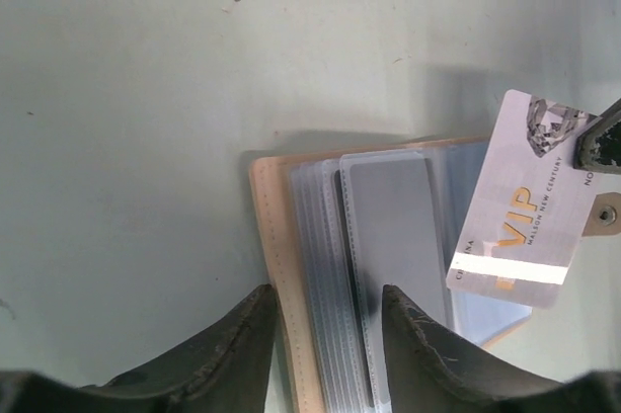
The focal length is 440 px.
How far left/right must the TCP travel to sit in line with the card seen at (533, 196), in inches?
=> Just about 3.4 inches to the right.
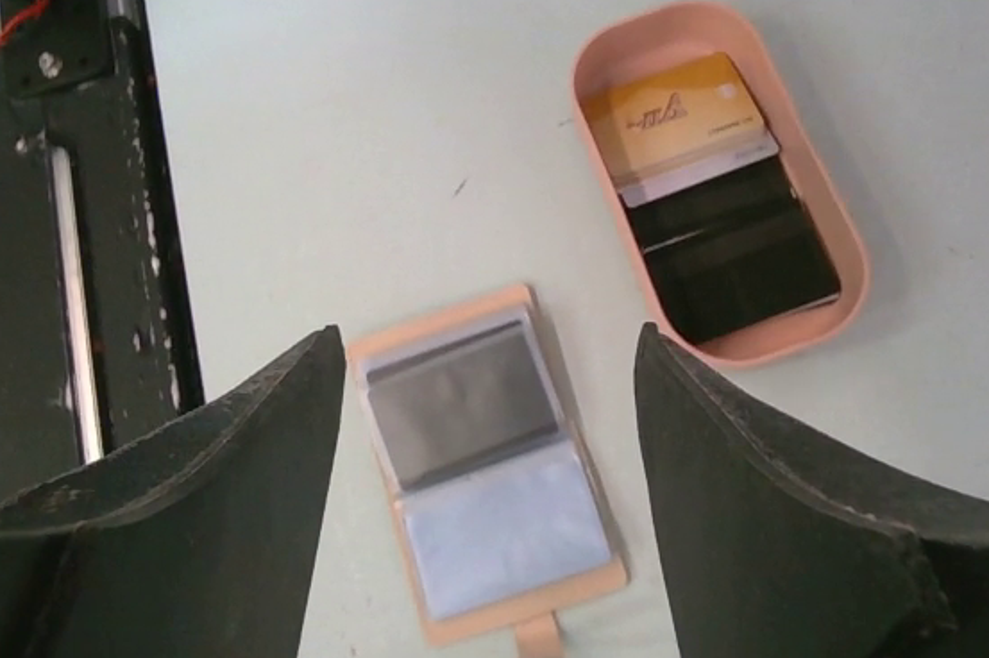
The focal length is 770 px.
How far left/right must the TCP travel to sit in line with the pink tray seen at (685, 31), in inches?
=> Just about 4.2 inches to the right.
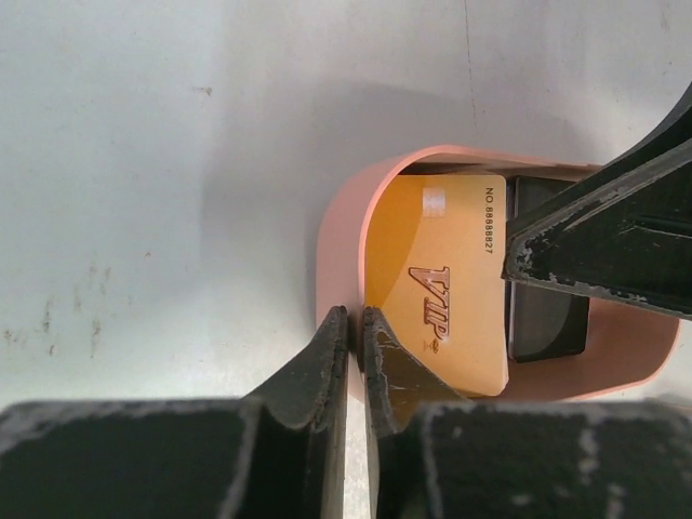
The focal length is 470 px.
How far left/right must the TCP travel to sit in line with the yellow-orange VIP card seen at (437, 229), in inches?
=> Just about 1.2 inches to the right.
